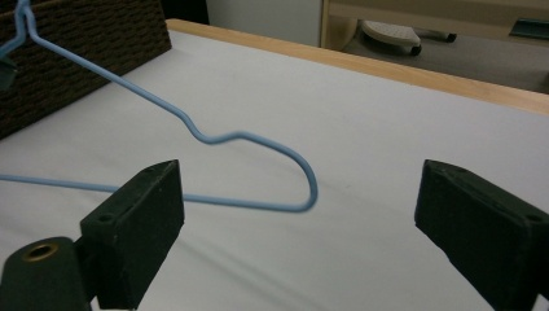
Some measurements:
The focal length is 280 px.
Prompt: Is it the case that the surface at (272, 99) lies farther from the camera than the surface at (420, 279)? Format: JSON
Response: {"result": true}

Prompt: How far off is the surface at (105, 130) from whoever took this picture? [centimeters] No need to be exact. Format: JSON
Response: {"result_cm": 36}

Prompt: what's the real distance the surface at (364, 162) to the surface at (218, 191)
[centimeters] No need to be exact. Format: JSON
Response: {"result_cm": 16}

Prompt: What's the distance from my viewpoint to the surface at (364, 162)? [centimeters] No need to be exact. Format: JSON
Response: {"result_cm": 30}

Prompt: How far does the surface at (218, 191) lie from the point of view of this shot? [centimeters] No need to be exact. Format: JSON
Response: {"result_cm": 28}

